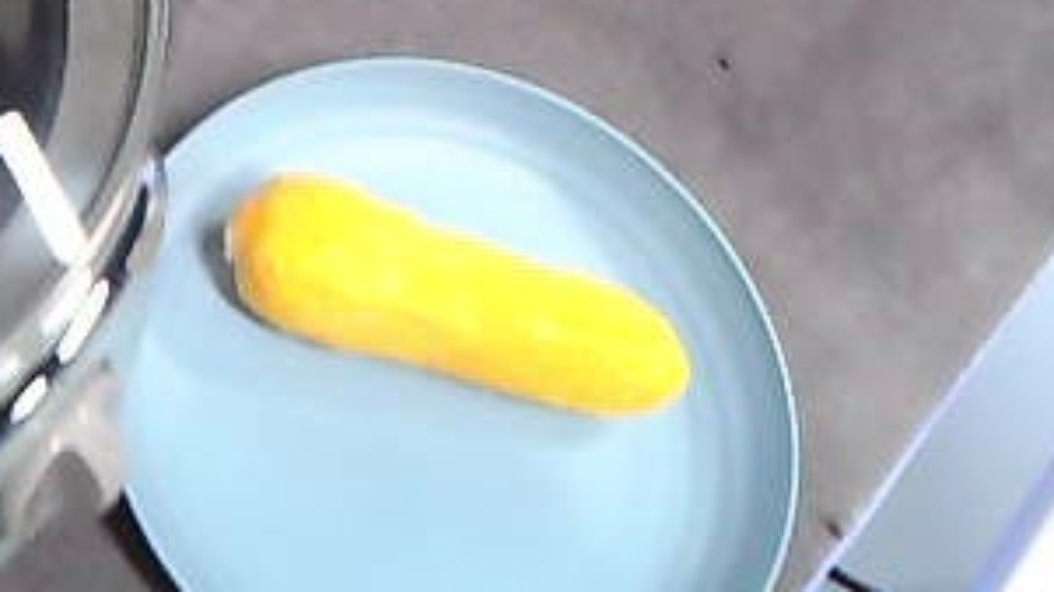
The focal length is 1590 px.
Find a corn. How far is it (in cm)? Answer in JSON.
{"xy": [341, 267], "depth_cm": 41.1}
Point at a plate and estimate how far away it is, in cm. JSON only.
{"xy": [418, 537], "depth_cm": 42.2}
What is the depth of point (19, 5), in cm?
33.8
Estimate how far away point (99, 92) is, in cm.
29.9
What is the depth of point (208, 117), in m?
0.436
